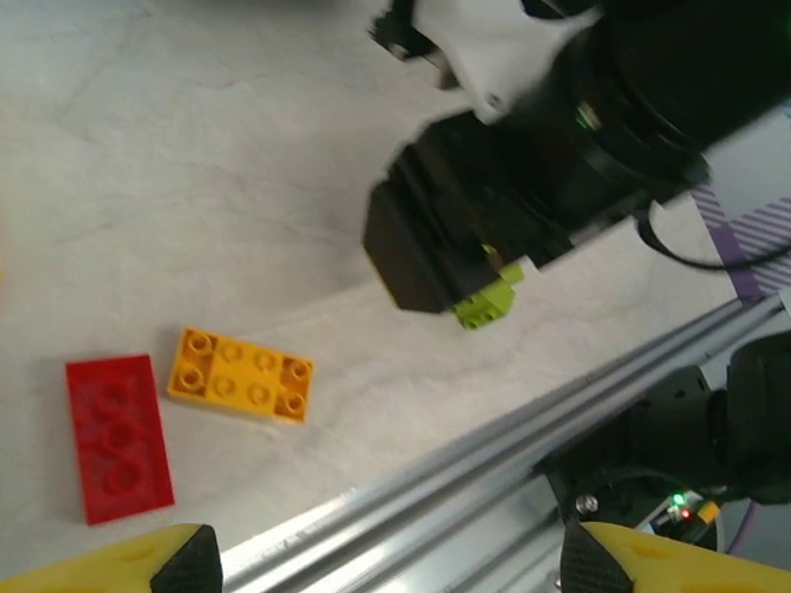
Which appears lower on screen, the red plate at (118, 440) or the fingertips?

the fingertips

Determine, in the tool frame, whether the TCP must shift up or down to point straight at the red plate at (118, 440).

down

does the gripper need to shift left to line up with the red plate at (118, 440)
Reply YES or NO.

YES

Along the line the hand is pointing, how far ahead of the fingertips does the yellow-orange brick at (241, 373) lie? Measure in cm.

15.3 cm

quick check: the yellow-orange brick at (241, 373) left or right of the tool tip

left

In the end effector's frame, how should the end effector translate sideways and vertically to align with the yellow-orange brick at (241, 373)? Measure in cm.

6.6 cm to the left, then 5.1 cm down

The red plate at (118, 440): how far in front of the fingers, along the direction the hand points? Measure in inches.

4.4 in

